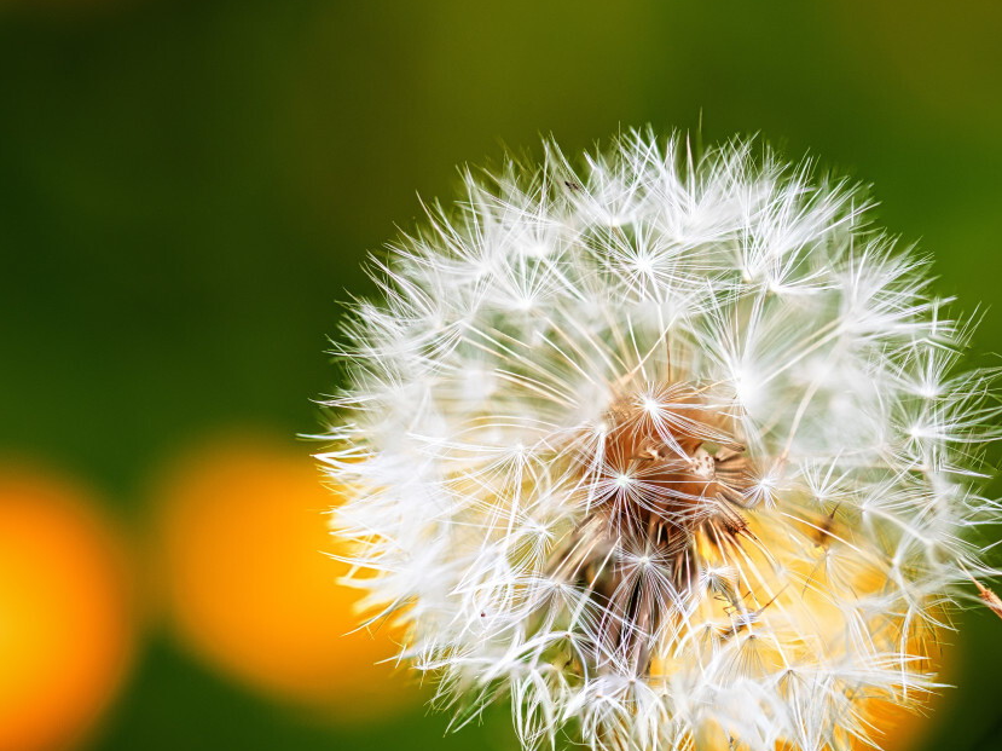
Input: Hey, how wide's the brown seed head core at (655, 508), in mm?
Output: 10 millimeters wide.
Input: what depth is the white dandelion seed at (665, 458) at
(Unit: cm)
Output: The depth is 6.1 centimeters.
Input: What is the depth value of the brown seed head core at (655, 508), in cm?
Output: Roughly 6.0 centimeters from the viewpoint.
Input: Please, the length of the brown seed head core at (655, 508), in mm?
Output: Best guess, 17 millimeters.
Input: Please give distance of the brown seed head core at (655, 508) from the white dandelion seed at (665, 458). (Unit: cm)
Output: Just about 0.3 centimeters.
